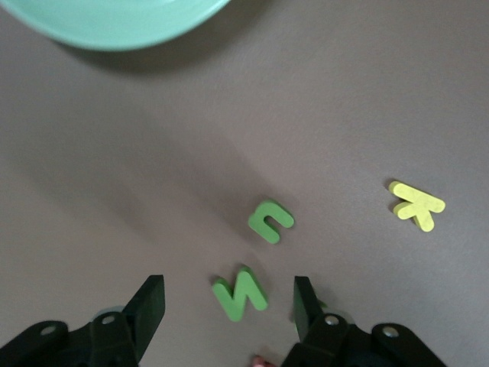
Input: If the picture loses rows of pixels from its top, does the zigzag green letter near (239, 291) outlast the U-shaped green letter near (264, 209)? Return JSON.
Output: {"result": "yes"}
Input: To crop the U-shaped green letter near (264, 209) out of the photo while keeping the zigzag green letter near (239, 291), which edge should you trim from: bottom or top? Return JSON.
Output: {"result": "top"}
